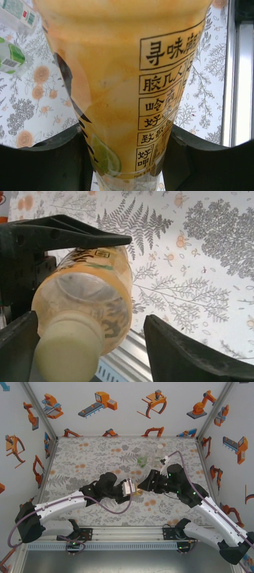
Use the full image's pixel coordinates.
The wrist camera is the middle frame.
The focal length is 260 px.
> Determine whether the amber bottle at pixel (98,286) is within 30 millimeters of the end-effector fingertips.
yes
